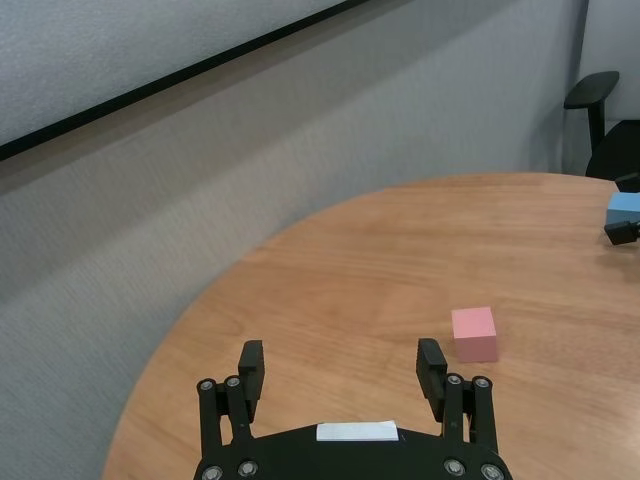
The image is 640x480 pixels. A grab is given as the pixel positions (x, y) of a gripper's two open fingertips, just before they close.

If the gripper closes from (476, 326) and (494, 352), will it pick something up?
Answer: No

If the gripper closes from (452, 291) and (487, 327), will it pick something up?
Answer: No

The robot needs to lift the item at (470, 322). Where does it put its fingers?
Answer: [[442, 344], [510, 340]]

